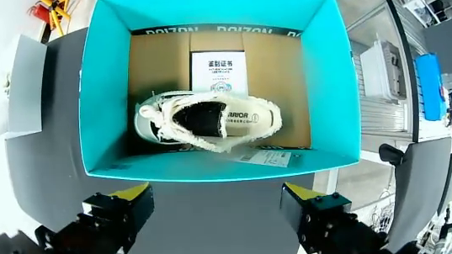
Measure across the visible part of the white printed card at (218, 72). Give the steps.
Physical size ≈ 11.1 cm
Opposite edges: (191, 72), (246, 72)
Size in pixels = 246 - 191 = 55 px
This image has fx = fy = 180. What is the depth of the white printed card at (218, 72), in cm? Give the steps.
Distance from the camera = focal length · physical size / size in pixels = 180 · 11.1 / 55 = 36.3 cm
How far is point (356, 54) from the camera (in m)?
1.04
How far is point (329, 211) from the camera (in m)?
0.07
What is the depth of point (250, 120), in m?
0.32
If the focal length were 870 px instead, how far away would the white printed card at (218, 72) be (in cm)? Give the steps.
Distance from the camera = focal length · physical size / size in pixels = 870 · 11.1 / 55 = 175.6 cm
